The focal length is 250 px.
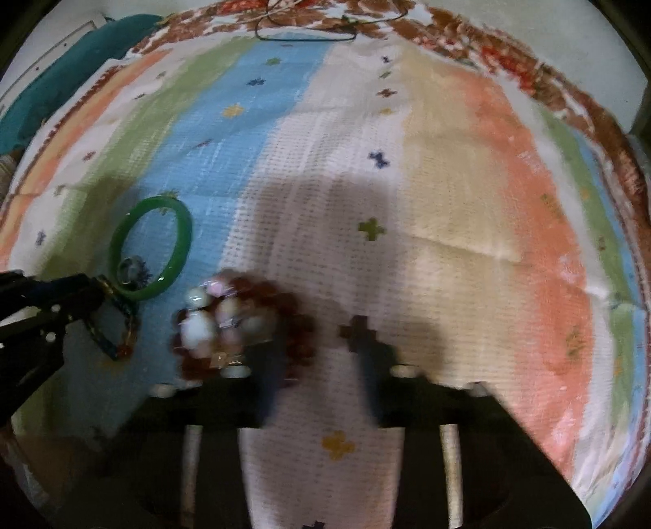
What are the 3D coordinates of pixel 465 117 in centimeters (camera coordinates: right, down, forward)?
(15.6, -16.5, 21.1)

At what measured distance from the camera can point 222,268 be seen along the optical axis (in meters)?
0.13

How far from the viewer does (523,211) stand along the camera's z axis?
15.9 cm

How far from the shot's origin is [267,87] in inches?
8.13

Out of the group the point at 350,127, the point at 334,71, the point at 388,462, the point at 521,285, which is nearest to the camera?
the point at 388,462

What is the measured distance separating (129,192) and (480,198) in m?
0.28

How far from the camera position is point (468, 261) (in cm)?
13.6

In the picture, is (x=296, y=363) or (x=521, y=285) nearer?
(x=296, y=363)

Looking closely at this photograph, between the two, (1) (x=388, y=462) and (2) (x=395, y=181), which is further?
(2) (x=395, y=181)

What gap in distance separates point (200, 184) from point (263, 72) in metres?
0.18

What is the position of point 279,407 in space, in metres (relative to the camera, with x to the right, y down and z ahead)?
(-0.021, 0.067, 0.103)

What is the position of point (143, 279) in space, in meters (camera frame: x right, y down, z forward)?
(-0.115, 0.009, 0.128)

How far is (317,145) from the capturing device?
164 mm

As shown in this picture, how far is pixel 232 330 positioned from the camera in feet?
0.38

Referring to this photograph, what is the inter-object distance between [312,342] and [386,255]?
0.06m

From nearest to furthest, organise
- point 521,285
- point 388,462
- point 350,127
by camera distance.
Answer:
1. point 388,462
2. point 521,285
3. point 350,127

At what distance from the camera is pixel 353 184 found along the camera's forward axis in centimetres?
15.1

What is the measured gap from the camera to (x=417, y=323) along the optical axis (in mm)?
120

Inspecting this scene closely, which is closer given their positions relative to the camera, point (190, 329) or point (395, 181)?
point (190, 329)

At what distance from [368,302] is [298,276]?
38 millimetres

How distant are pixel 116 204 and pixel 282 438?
0.21m

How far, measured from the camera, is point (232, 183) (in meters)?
0.15

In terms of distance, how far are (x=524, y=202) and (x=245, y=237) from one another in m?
0.23
